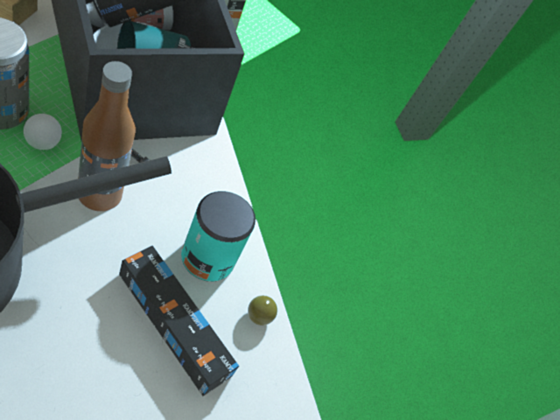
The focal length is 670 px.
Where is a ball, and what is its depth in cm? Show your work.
Pixel: (42, 131)
Endpoints: (24, 131), (60, 131)
Span in pixels = 60 − 24 = 36 px
Actual span ≈ 4.6 cm
Depth = focal length × actual span ÷ span in pixels = 670 × 4.6 ÷ 36 = 85.6 cm
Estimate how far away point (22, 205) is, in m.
0.72
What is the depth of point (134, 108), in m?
0.90
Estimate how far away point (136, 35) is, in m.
0.91
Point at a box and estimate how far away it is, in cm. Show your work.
Pixel: (178, 319)
Endpoints: (134, 255), (222, 382)
Span in pixels = √((222 − 134)² + (382 − 255)²) = 155 px
Actual span ≈ 18.8 cm
Depth = focal length × actual span ÷ span in pixels = 670 × 18.8 ÷ 155 = 81.3 cm
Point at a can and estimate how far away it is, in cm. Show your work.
Pixel: (217, 235)
Endpoints: (191, 223), (243, 249)
Span in pixels = √((243 − 191)² + (249 − 223)²) = 58 px
Actual span ≈ 7.0 cm
Depth = focal length × actual span ÷ span in pixels = 670 × 7.0 ÷ 58 = 80.9 cm
